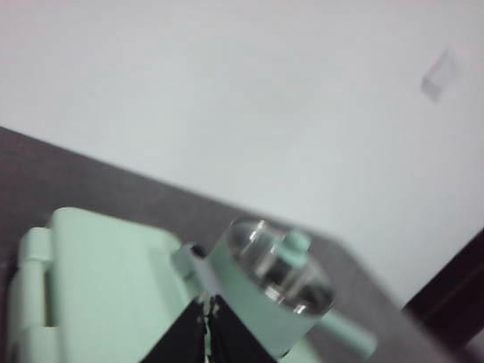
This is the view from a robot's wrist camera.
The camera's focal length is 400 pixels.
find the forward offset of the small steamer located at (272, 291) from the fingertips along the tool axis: 25.8 cm
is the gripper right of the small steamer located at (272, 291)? nope
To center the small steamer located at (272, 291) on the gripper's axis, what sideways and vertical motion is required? right 6.9 cm; down 15.8 cm
